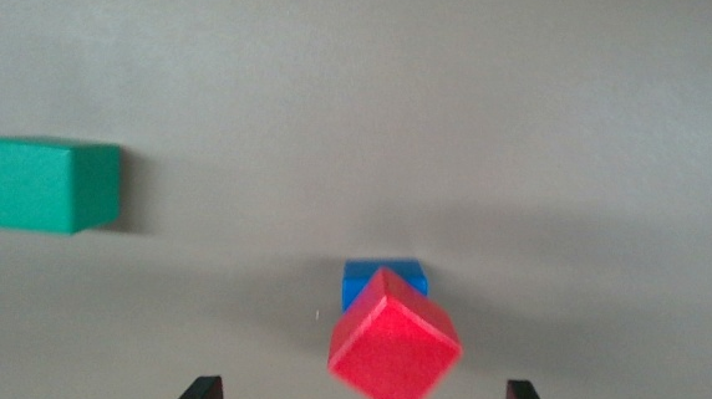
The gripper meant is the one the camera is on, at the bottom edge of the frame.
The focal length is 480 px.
### Looking at the gripper, is the blue block @ x=357, y=271 off to its left or its right?
From what I can see, left.

### Looking at the gripper, is the green cube off to its left or its right?
From what I can see, left.

### how far do I still have to push forward to be even with the blue block @ x=357, y=271
Roughly 14 cm ahead of the tips.

